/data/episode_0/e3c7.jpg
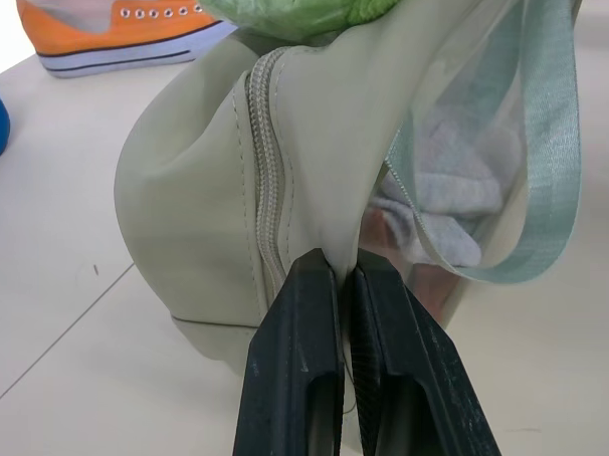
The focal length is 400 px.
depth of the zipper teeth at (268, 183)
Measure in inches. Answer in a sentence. Its depth is about 4.1 inches.
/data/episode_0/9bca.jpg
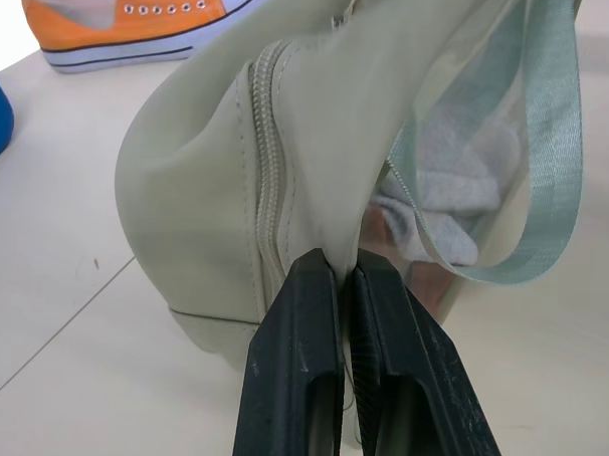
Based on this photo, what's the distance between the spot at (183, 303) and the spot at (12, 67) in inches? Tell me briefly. ~20.2 inches
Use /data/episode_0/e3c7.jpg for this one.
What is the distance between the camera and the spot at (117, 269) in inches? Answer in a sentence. It's 10.3 inches away.
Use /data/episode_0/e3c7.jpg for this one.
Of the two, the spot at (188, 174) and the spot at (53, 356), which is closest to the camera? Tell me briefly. The spot at (188, 174).
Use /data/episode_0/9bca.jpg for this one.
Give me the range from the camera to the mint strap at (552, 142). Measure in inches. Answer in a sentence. The depth is 7.6 inches.
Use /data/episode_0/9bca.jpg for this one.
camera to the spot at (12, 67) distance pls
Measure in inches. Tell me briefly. Looks like 18.8 inches.
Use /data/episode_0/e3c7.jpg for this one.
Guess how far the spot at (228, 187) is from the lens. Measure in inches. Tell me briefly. Close to 4.2 inches.
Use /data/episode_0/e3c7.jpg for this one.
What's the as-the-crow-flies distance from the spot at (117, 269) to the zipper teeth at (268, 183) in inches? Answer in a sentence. That's roughly 7.8 inches.
